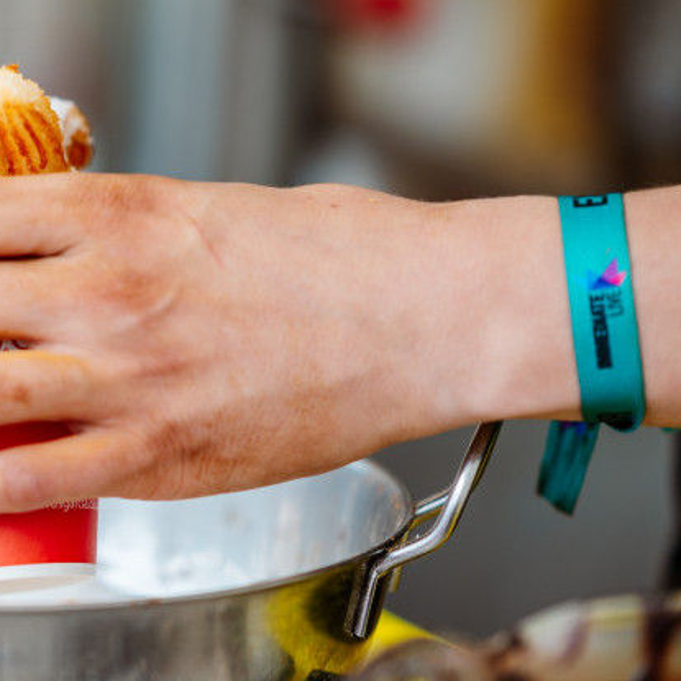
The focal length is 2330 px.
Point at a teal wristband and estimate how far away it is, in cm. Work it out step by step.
Pixel: (596, 342)
Edge pixels: (573, 509), (607, 197)
Span in the image = √((607 − 573)² + (509 − 197)²) = 314 px
Actual span ≈ 7.6 cm
Distance = focal length × actual span / span in the image = 2330 × 7.6 / 314 = 56.4 cm
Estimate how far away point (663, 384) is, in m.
0.571
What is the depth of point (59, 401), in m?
0.569
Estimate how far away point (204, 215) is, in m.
0.576
